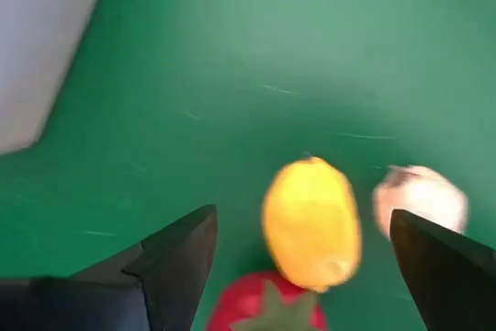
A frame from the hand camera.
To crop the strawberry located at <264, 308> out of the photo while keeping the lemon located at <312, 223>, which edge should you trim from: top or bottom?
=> Bottom.
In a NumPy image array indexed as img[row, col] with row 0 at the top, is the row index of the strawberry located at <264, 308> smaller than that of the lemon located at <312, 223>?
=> No.
